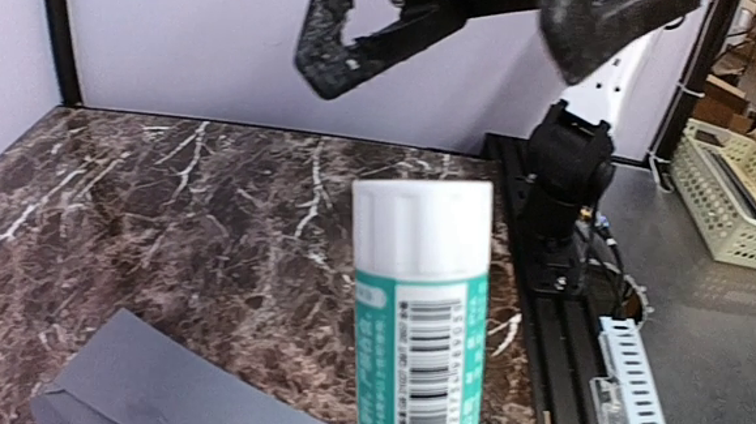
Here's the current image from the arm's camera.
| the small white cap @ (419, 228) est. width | 1.4cm |
